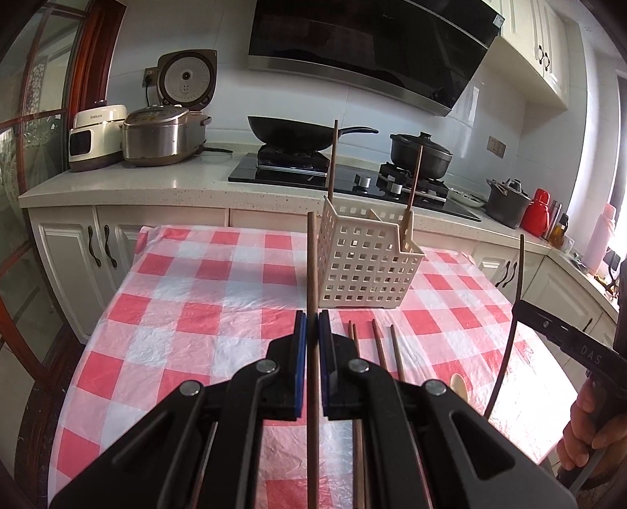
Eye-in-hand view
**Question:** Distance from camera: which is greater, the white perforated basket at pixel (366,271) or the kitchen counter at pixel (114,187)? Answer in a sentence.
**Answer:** Between the white perforated basket at pixel (366,271) and the kitchen counter at pixel (114,187), the one lying at greater depth is the kitchen counter.

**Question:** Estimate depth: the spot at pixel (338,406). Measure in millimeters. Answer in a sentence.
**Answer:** Measured from the camera, the spot at pixel (338,406) is 64 mm away.

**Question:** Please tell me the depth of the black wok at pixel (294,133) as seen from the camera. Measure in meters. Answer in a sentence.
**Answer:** From the viewpoint of this photo, the black wok at pixel (294,133) is 0.623 m away.

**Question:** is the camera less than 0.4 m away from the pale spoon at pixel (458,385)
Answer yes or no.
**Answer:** yes

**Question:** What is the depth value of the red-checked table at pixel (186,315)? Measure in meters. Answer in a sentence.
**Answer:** The red-checked table at pixel (186,315) appears at a camera distance of 0.294 m.

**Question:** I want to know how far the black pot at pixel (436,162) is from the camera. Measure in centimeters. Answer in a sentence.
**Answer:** The black pot at pixel (436,162) is at a depth of 71.7 cm.

